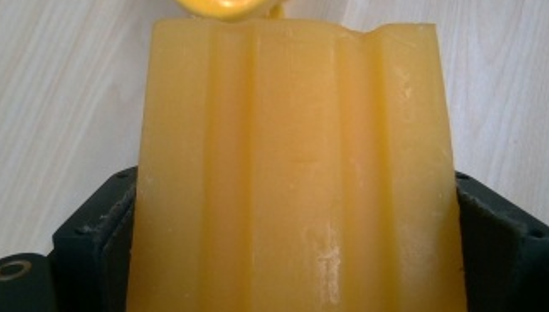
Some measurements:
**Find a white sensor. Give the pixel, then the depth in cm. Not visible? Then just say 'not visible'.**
not visible

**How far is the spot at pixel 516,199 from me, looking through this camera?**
18.2 cm

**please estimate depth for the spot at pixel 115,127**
19.1 cm

